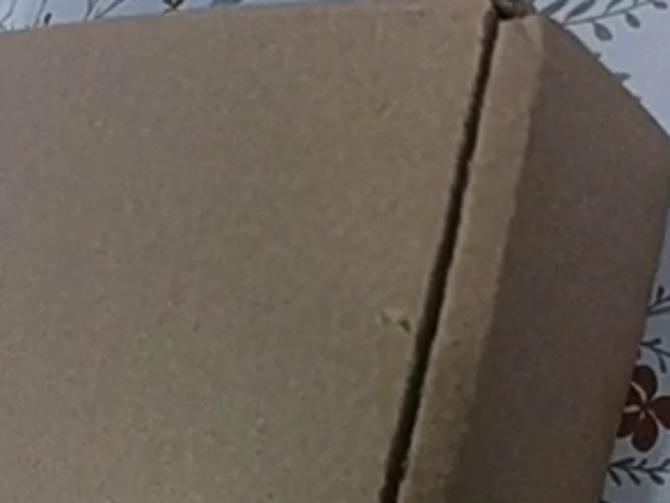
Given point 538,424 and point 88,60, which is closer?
point 538,424

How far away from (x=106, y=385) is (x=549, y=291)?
65 mm

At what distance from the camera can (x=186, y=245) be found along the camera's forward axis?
10.4 cm

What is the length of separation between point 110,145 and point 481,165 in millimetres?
66

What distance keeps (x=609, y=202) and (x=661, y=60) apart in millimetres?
44

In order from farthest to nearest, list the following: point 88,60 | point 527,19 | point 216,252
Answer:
point 88,60
point 216,252
point 527,19

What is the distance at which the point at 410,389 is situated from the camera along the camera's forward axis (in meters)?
0.078

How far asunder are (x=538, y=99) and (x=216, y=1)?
0.150 meters

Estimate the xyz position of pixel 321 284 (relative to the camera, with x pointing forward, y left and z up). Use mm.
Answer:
(88, 2, -4)

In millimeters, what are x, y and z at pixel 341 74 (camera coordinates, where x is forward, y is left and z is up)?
(91, -1, 21)

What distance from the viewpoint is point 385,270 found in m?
0.082

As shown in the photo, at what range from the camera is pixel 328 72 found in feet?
0.304

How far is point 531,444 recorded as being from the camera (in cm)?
9.1

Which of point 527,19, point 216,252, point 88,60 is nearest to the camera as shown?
point 527,19

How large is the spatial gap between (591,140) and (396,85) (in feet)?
0.084

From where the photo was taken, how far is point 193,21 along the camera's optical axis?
112 mm

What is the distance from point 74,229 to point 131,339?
2.6 cm

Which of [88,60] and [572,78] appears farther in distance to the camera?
[88,60]

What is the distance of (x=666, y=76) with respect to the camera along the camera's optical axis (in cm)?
12.5

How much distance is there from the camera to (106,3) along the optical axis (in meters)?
0.248

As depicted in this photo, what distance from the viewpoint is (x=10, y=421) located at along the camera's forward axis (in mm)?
130

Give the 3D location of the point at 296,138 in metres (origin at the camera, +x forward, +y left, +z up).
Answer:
(0.094, 0.005, 0.014)

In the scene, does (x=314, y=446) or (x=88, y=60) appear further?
(x=88, y=60)
